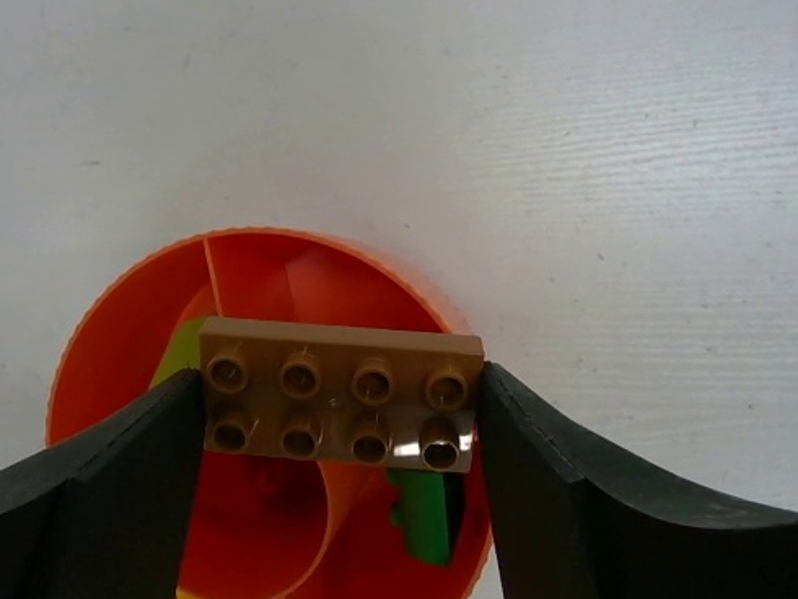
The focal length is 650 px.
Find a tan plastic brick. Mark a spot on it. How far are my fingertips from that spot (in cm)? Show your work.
Where the fingertips would meet: pixel (342, 381), depth ≈ 14.9 cm
Tan plastic brick: pixel (373, 397), depth ≈ 14.3 cm
Ahead = object depth - fingertip depth = 14.3 - 14.9 = -0.6 cm
Right of the fingertips ≈ 0.7 cm
Down from the fingertips ≈ 0.3 cm
Straight-line distance = √(ahead² + right² + down²) = √((-0.6)² + 0.7² + 0.3²) = 1.0 cm
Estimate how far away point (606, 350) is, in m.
0.27
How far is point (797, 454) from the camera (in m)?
0.25
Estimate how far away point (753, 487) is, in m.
0.26
